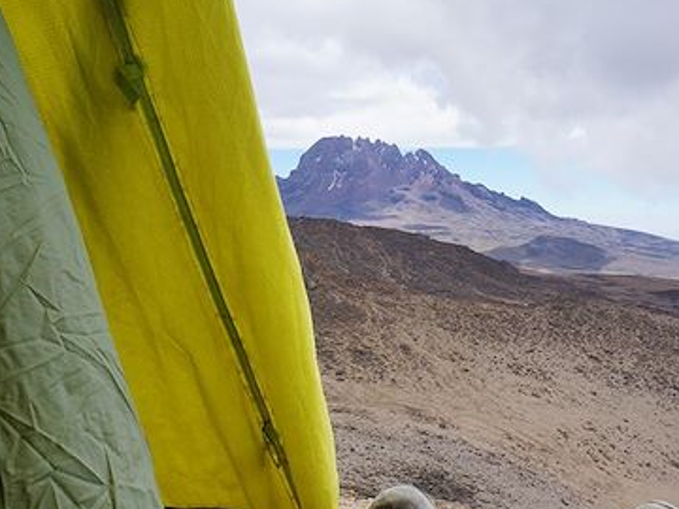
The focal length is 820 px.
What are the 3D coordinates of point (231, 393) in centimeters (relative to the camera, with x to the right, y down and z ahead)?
(-18, 23, 134)

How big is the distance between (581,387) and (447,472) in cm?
322

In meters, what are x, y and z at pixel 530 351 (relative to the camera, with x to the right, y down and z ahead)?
(1.92, 0.98, 7.97)

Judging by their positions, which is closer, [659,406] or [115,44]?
[115,44]

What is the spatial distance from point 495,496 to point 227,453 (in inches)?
125

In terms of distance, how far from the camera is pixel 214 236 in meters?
1.25

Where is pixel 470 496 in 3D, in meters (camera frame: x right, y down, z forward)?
(0.69, 1.28, 4.16)

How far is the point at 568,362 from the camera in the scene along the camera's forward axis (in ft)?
25.6

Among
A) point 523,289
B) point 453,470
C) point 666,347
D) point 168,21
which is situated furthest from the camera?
point 523,289

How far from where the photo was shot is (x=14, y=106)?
0.95 meters

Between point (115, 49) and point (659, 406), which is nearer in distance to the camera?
point (115, 49)

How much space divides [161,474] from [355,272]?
7935mm

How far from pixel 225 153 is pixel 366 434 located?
12.5 feet

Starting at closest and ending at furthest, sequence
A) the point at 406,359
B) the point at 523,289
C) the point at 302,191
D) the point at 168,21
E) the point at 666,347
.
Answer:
the point at 168,21 → the point at 406,359 → the point at 666,347 → the point at 523,289 → the point at 302,191

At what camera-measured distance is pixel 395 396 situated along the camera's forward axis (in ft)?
19.5

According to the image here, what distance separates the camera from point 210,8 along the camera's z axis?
112cm

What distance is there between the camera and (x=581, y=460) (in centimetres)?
549

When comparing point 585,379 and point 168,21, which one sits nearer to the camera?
point 168,21

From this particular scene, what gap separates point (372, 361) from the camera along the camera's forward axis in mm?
6705

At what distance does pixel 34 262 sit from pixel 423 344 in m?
6.58

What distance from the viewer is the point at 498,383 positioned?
270 inches

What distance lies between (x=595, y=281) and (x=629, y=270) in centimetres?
364

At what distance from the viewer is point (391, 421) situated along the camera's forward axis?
208 inches
